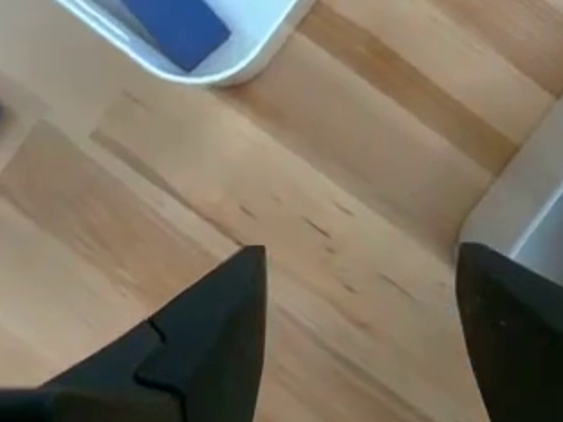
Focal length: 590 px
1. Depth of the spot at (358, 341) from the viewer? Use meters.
0.26 m
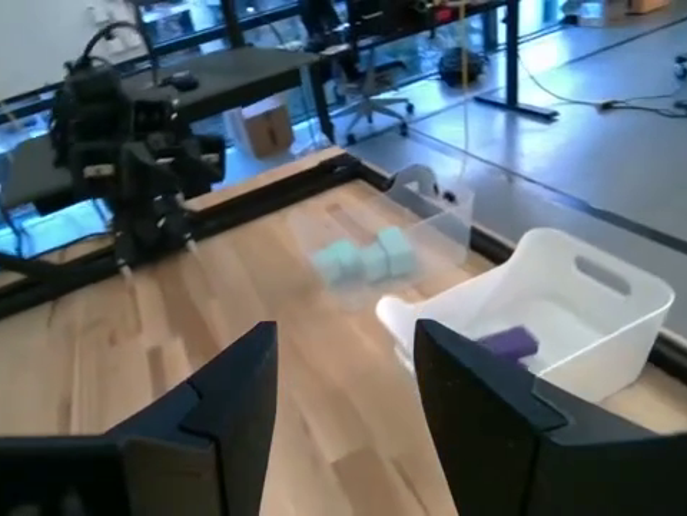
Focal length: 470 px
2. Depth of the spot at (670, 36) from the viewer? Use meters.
3.87 m
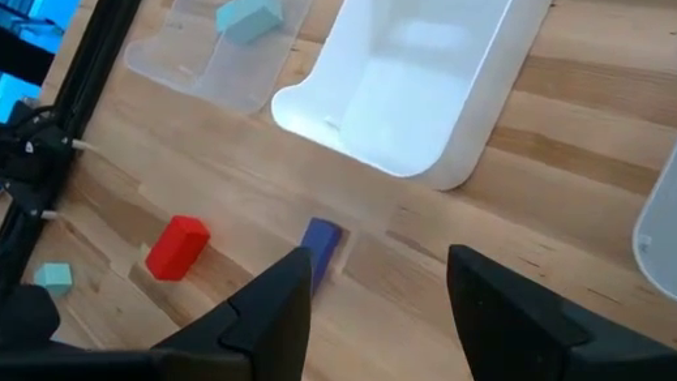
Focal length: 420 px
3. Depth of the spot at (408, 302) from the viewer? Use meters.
0.31 m
